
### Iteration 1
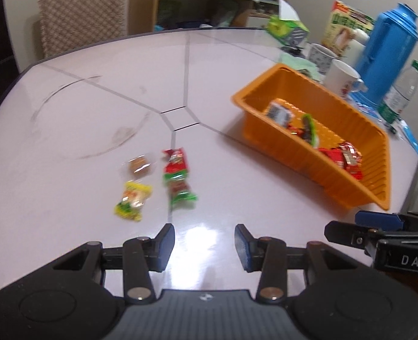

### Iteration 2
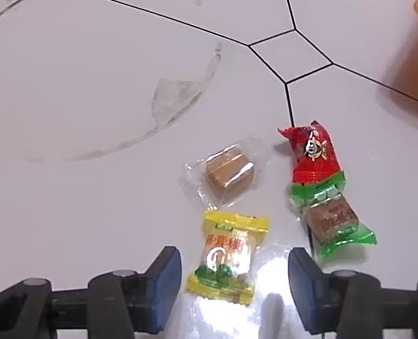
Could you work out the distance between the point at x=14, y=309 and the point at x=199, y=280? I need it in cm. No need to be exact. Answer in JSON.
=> {"value_cm": 11}
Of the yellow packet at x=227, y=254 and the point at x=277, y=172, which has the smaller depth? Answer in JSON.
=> {"value": "yellow packet at x=227, y=254"}
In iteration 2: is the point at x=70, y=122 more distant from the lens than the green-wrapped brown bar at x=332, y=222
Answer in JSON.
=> {"value": true}
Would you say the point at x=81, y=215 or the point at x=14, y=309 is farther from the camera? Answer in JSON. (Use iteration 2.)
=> {"value": "point at x=81, y=215"}
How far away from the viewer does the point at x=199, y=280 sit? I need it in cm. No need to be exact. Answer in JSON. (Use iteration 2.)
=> {"value_cm": 18}
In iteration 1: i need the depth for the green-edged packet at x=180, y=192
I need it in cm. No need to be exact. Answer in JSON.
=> {"value_cm": 25}
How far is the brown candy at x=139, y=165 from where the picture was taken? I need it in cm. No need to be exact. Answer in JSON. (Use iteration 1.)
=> {"value_cm": 27}
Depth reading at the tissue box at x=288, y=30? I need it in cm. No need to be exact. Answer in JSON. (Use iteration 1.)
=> {"value_cm": 63}
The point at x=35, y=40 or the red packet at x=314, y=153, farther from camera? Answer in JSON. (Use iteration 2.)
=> {"value": "point at x=35, y=40"}
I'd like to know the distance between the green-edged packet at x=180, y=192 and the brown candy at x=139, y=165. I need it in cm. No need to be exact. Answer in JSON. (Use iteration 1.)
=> {"value_cm": 7}
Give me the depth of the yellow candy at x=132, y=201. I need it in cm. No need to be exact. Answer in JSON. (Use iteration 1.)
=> {"value_cm": 24}
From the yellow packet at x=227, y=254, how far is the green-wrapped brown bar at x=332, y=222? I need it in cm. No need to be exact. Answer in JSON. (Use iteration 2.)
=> {"value_cm": 5}
